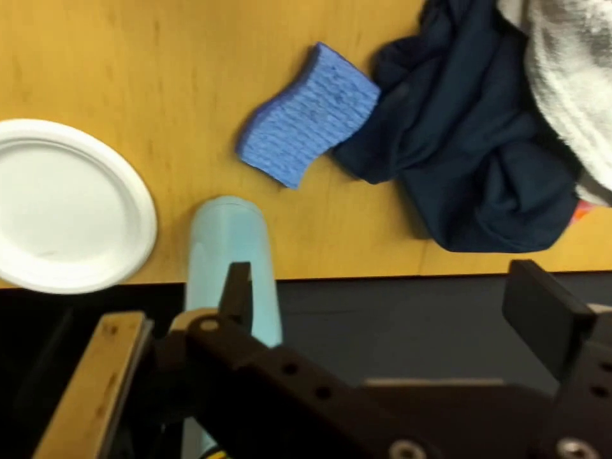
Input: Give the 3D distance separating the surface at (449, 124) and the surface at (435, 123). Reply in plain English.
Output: The straight-line distance between the surface at (449, 124) and the surface at (435, 123) is 1.3 centimetres.
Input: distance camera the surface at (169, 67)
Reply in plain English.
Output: In camera coordinates, the surface at (169, 67) has a depth of 35.3 centimetres.
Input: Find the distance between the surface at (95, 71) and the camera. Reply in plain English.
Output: In this image, the depth of the surface at (95, 71) is roughly 34.8 centimetres.
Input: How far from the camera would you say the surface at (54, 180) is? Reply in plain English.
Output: In camera coordinates, the surface at (54, 180) has a depth of 38.9 centimetres.
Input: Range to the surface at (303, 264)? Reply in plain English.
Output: The depth at the surface at (303, 264) is 47.4 centimetres.
